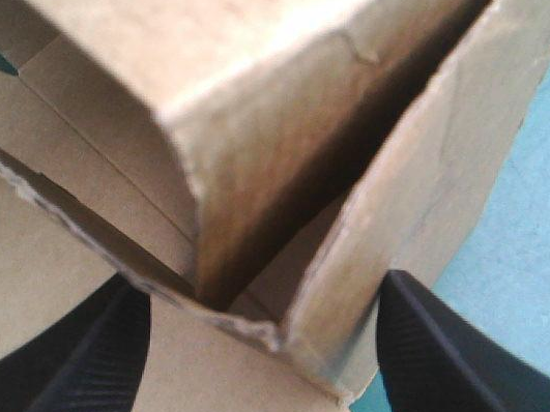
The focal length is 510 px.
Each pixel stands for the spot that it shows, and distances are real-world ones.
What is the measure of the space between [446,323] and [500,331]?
5.80 inches

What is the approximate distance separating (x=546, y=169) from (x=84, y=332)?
229 millimetres

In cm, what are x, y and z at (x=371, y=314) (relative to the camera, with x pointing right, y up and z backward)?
(2.5, -2.8, -13.9)

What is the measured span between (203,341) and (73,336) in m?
0.155

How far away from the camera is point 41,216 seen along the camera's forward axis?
0.281 m

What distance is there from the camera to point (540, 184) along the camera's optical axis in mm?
245

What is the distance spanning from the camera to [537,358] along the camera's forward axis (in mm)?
220

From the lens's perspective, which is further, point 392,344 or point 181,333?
point 181,333

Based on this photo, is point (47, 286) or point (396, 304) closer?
point (396, 304)

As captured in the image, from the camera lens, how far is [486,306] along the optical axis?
22.9cm

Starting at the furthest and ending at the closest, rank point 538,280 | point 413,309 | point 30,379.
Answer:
point 538,280
point 413,309
point 30,379

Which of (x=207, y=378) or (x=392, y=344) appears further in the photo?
(x=207, y=378)

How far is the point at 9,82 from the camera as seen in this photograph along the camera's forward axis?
1.026 feet

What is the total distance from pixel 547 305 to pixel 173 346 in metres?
0.163

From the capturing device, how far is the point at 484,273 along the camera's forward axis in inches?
9.22

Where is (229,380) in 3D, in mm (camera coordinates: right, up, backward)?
(-20, -75, -229)

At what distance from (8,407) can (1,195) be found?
25.7 cm

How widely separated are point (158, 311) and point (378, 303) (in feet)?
0.480

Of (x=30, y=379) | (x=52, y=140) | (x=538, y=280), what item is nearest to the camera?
(x=30, y=379)

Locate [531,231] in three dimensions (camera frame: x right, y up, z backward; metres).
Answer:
(0.115, -0.011, -0.238)

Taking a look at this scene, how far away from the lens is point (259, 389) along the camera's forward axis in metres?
0.225

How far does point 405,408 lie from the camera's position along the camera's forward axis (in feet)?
0.351

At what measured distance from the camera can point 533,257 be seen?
9.20 inches
